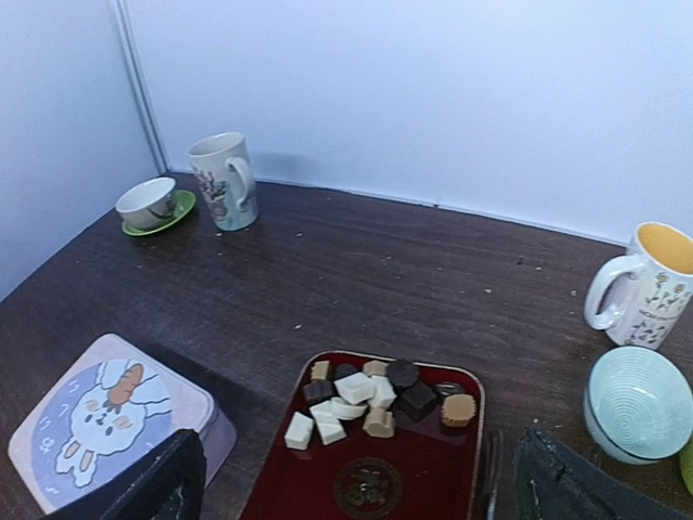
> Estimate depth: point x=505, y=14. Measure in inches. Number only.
15.0
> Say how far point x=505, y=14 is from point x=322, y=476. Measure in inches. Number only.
22.0
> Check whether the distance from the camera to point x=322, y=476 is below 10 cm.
no
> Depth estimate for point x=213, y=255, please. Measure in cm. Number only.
52.4
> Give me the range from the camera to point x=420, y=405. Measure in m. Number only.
0.293
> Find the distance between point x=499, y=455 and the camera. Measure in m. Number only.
0.243
